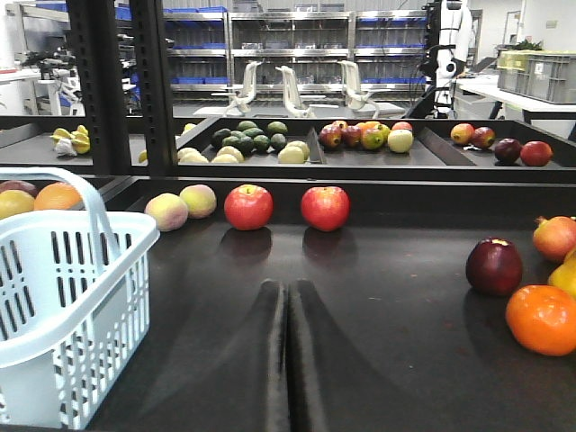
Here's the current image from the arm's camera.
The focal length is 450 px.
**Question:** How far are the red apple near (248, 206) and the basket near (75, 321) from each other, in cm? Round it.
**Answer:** Somewhere around 51cm.

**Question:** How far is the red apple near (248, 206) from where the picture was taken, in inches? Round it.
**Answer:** Depth: 34in.

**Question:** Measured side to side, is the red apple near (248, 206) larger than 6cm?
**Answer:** Yes.

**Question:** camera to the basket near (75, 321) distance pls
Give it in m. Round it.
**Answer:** About 0.36m from the camera.

